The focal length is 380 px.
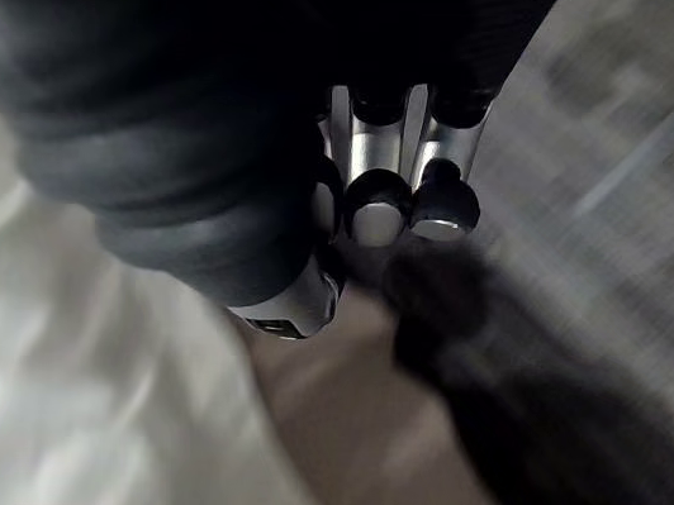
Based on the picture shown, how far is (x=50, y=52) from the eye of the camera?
4.1 centimetres

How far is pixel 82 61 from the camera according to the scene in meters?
0.042

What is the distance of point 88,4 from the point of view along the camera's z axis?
0.129ft

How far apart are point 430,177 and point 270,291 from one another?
0.239ft

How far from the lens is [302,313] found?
0.083 m

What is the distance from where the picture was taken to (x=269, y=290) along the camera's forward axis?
7.5cm

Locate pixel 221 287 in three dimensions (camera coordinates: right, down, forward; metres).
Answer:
(-0.022, 0.007, 0.071)

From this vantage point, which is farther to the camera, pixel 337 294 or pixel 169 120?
pixel 337 294

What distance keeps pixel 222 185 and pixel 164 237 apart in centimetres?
1.5

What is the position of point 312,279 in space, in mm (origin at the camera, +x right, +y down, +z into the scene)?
(-5, 6, 80)

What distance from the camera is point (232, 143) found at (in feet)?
0.176

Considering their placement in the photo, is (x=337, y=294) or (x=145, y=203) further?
(x=337, y=294)

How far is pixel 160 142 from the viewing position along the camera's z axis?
4.9cm

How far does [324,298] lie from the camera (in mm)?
88

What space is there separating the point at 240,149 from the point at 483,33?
0.199ft

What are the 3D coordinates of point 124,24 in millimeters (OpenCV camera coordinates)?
(-23, -25, 42)

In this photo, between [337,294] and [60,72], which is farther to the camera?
[337,294]

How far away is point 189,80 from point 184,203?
1.7 cm

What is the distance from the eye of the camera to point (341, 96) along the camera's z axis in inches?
5.49
